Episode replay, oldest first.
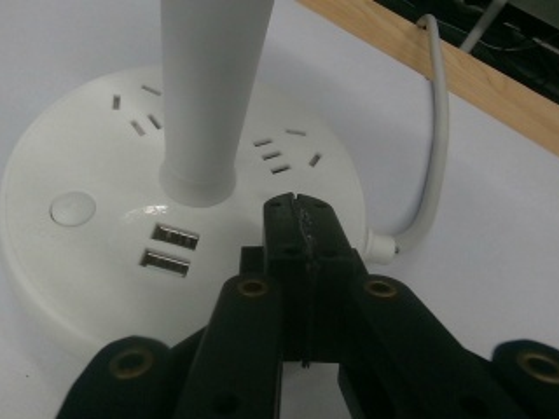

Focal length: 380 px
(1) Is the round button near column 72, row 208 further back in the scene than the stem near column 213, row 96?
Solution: yes
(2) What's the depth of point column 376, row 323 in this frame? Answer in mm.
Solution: 63
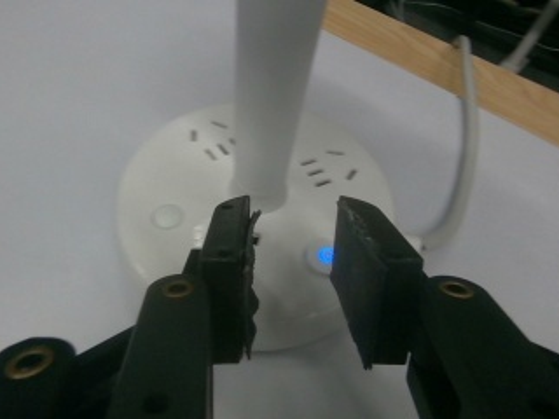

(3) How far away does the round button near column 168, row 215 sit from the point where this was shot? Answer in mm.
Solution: 145
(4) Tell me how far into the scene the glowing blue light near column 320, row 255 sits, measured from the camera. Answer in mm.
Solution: 142
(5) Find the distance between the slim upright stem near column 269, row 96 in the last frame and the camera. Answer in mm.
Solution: 107
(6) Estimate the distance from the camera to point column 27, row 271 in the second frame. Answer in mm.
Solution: 154
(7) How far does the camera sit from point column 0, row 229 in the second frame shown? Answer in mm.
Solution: 163
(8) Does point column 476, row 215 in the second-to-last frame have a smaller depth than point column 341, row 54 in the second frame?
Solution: yes
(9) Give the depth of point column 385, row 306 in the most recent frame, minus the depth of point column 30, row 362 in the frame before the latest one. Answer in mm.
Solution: -32
